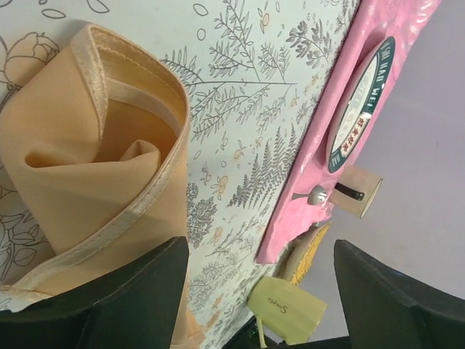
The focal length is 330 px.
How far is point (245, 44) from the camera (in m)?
0.20
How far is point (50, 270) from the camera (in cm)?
12.3
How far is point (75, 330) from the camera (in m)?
0.06
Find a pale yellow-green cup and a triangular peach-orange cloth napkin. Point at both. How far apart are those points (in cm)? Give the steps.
Pale yellow-green cup: at (284, 309), depth ≈ 49.8 cm
Triangular peach-orange cloth napkin: at (94, 132), depth ≈ 12.0 cm
Offset in the image plane ≈ 20.7 cm
Depth offset = 49.8 − 12.0 = 37.8 cm
Total distance = √(offset in the image plane² + depth offset²) = √(20.7² + 37.8²) = 43.1 cm
